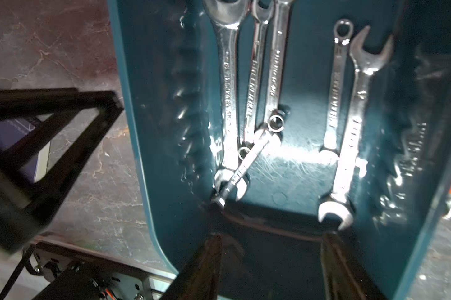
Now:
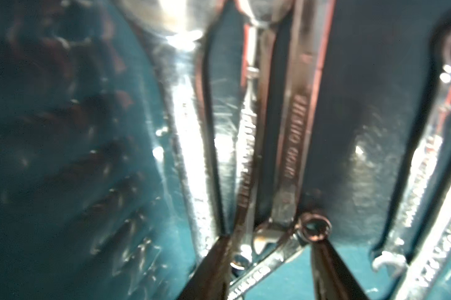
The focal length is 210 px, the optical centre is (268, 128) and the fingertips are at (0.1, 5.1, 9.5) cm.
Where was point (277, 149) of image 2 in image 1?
[266, 80]
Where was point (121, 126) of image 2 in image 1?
[198, 65]
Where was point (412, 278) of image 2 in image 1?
[342, 167]
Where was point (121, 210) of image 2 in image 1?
[191, 106]
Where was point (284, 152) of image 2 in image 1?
[270, 80]
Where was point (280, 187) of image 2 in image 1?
[268, 101]
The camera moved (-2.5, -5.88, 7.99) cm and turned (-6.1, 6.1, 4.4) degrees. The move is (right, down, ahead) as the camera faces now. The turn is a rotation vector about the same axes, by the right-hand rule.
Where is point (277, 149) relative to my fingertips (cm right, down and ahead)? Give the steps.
Same point in image 1: (266, 80)
Lens distortion: small, but non-square pixels can throw off triangulation
Depth by eye ≈ 7.7 cm
Right of the camera = (x - centre x) * depth / focal length = (277 - 268) * 7.7 / 210 = 0.3 cm
Down from the camera = (y - centre y) * depth / focal length = (149 - 128) * 7.7 / 210 = 0.8 cm
From the fingertips = (right, down, depth) - fingertips = (0.3, 0.8, 7.7) - (0.1, 5.1, 9.5) = (0.2, -4.3, -1.8) cm
Would closing now pinch that exact spot? no
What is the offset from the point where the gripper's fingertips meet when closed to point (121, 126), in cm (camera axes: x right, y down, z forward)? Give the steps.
Same point in image 1: (198, 65)
Lens distortion: small, but non-square pixels can throw off triangulation
Depth by eye ≈ 7.7 cm
Right of the camera = (x - centre x) * depth / focal length = (121 - 268) * 7.7 / 210 = -5.4 cm
Down from the camera = (y - centre y) * depth / focal length = (126 - 128) * 7.7 / 210 = -0.1 cm
From the fingertips = (right, down, depth) - fingertips = (-5.4, -0.1, 7.7) - (0.1, 5.1, 9.5) = (-5.5, -5.2, -1.8) cm
Would closing now pinch that exact spot? no
